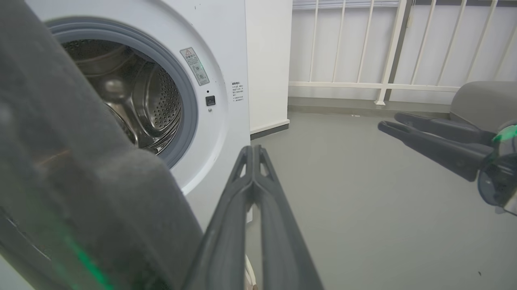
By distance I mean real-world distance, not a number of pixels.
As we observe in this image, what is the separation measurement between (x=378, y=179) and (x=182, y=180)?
876 millimetres

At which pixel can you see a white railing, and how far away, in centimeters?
(383,85), 173.0 centimeters

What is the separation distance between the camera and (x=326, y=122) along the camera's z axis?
5.044 ft

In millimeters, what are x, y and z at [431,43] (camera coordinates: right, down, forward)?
(1335, -750, 1450)

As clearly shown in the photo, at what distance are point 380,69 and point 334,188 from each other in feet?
4.569

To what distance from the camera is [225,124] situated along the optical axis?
1.649ft

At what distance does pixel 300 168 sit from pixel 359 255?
47.5 cm

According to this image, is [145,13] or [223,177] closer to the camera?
[145,13]

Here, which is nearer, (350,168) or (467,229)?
(467,229)

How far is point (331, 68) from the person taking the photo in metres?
1.826

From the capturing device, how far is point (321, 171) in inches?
39.01

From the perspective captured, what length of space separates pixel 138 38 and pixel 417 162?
4.265 ft

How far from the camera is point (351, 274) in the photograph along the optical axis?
0.559 meters

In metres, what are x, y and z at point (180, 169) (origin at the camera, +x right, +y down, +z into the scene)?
(-0.192, 0.074, 0.495)

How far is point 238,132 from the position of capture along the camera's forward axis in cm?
52.4

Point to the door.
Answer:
[80,181]

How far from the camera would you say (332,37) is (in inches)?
66.66

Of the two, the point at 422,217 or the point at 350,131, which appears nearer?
the point at 422,217

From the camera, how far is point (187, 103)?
0.444m
